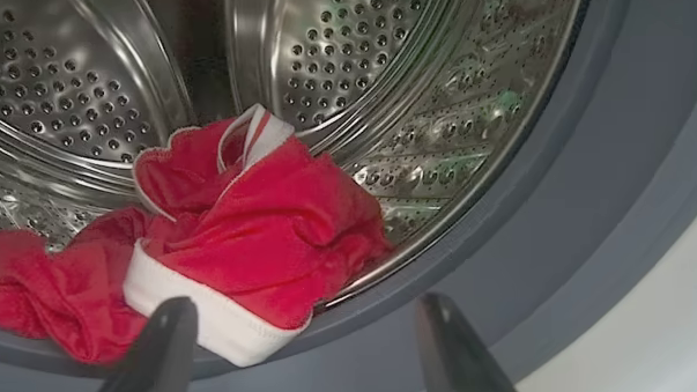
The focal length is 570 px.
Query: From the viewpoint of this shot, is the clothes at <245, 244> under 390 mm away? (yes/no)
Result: Yes.
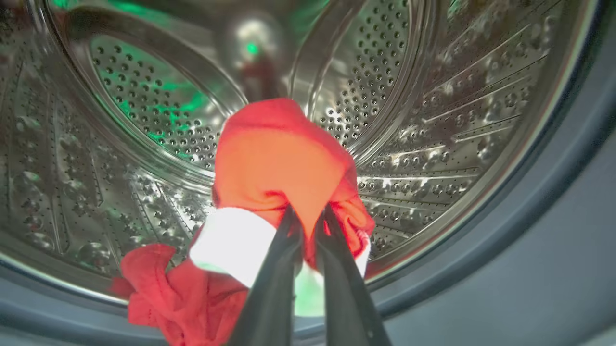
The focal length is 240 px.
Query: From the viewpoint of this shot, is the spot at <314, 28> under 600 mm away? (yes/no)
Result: Yes.
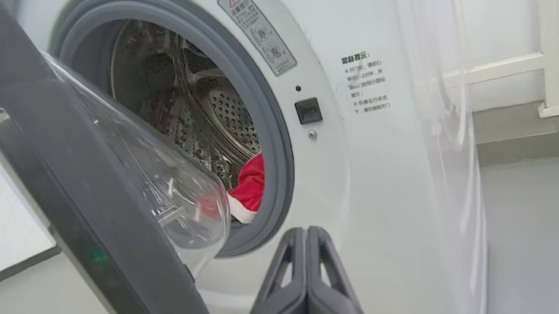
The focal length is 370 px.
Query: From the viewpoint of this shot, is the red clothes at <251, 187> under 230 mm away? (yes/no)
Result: No.
